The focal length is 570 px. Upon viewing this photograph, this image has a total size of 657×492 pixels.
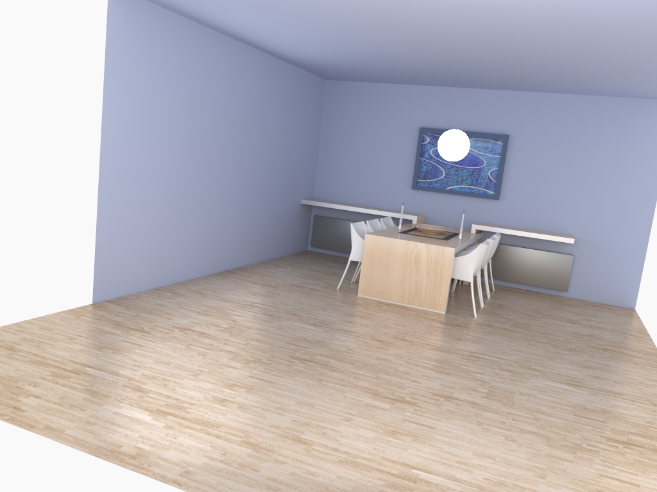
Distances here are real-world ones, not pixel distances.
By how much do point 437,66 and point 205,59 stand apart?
2.66 metres

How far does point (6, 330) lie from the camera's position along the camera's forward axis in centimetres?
415

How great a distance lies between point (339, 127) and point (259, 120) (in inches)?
77.3

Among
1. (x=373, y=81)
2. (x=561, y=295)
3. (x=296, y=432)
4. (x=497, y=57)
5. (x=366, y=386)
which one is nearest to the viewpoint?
(x=296, y=432)

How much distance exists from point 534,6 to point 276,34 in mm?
2775

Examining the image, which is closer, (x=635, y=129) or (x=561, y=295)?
(x=635, y=129)

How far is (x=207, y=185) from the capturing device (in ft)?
20.9

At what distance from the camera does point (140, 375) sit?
11.9 feet

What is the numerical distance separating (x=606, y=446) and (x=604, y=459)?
0.61 feet

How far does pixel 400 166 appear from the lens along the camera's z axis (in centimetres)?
851

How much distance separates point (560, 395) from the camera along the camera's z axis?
4.11m

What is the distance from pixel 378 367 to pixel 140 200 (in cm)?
278

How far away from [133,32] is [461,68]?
3.62 m

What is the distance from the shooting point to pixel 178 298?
18.1 feet

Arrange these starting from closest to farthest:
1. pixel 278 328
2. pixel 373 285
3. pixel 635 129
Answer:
pixel 278 328 → pixel 373 285 → pixel 635 129

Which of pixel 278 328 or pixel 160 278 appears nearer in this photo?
pixel 278 328

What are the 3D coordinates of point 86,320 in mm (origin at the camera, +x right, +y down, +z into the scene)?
(-1944, 600, 4567)

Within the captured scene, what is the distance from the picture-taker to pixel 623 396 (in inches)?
167

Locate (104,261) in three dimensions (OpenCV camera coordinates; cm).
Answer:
(-200, 13, 509)

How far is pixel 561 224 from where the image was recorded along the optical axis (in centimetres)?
773

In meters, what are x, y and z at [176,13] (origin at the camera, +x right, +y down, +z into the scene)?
(-1.45, -2.22, 5.41)

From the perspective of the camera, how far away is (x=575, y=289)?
774cm

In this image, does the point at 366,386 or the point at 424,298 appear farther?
the point at 424,298
